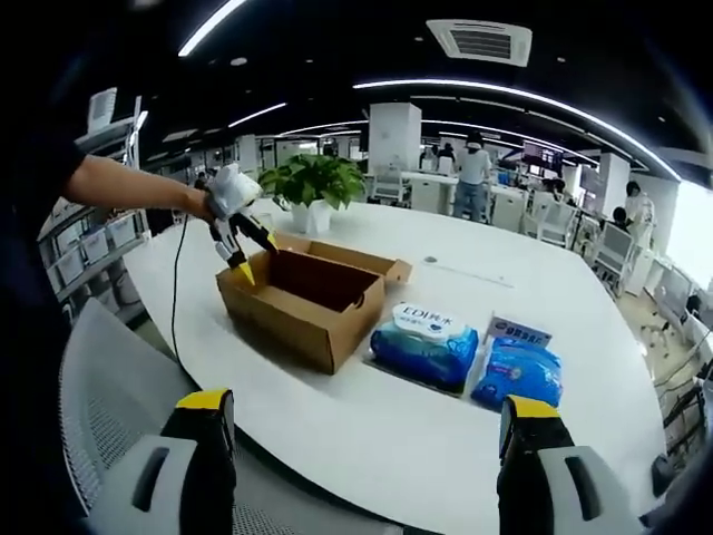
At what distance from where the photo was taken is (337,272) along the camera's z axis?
427 mm

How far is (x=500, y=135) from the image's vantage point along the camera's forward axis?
4.378 metres

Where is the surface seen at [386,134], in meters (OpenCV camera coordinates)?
(0.418, -3.504, 4.584)

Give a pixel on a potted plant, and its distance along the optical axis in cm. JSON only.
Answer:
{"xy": [315, 184], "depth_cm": 72.1}

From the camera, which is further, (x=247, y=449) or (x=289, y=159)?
(x=289, y=159)

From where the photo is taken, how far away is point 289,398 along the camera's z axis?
0.281 meters

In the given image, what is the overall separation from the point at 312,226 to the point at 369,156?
5.039m

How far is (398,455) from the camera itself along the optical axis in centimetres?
21.7

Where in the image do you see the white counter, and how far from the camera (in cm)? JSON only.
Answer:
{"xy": [368, 412], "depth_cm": 26.9}

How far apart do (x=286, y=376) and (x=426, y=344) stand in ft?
0.667

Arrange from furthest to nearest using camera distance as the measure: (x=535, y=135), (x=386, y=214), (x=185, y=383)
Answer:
(x=535, y=135), (x=386, y=214), (x=185, y=383)

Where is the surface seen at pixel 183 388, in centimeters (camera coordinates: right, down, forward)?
(-29.1, 16.0, 26.1)

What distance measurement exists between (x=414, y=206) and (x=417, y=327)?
328.9cm

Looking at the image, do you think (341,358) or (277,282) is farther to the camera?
(277,282)

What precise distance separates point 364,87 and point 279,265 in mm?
4870

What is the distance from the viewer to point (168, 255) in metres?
0.734

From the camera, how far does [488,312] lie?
445 mm

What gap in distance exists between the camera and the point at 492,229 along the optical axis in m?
0.987

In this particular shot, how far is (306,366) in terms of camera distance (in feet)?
1.093
